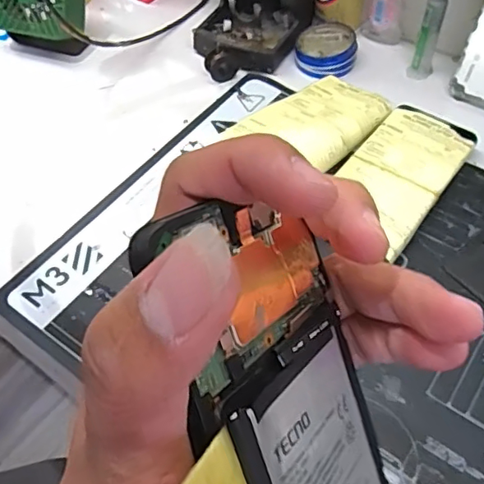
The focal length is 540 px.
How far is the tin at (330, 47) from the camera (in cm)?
56.7
